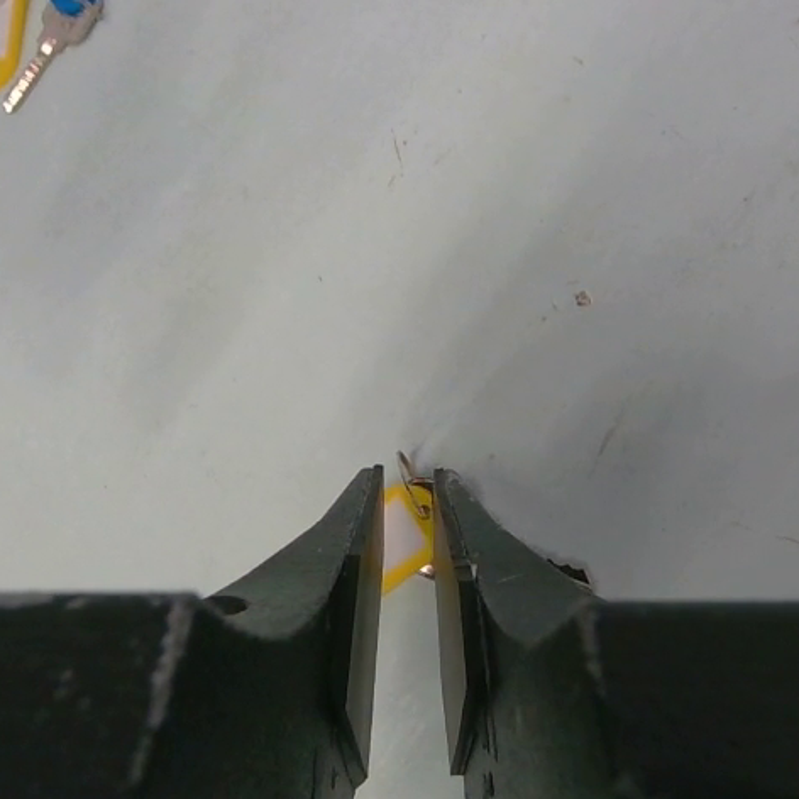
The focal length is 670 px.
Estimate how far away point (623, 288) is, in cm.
16.8
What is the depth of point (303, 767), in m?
0.06
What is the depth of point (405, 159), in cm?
19.2
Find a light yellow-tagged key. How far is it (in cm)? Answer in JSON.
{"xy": [4, 46], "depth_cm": 25.0}
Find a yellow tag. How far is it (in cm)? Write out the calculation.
Position in the image: (407, 532)
Opposite edges: (407, 488), (407, 576)
Apparent size = 576 - 488 = 88 px
Actual size ≈ 2.3 cm
Depth = focal length × actual size / apparent size = 670 × 2.3 / 88 = 17.5 cm
